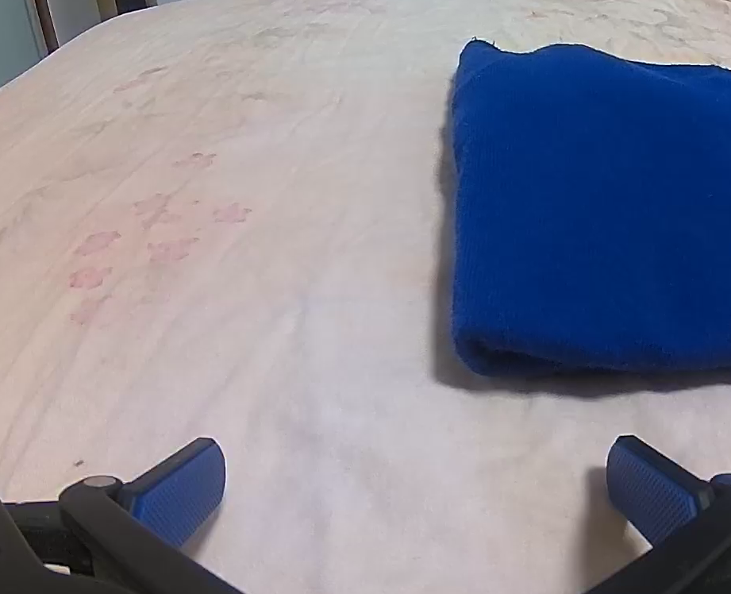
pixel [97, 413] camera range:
18.7 cm
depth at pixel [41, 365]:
20.7 cm
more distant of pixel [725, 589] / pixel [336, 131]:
pixel [336, 131]
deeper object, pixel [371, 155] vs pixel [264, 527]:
pixel [371, 155]
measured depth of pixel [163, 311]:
22.4 cm
